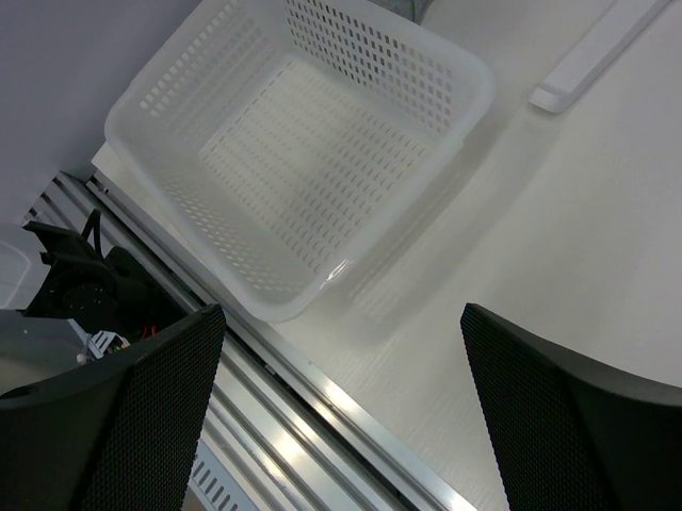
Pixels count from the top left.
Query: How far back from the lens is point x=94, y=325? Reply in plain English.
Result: That's 40.7 centimetres.
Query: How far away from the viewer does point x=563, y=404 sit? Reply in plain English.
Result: It's roughly 8.1 centimetres from the lens.
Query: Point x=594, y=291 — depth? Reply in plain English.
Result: Roughly 33.4 centimetres from the viewpoint.
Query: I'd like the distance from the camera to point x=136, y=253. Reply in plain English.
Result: Maybe 52.4 centimetres.
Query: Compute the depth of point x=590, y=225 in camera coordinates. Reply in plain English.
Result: It's 34.9 centimetres away.
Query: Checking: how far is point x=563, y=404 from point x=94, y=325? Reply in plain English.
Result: About 43.8 centimetres apart.
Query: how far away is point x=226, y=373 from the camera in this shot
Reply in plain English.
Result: It's 43.0 centimetres away.
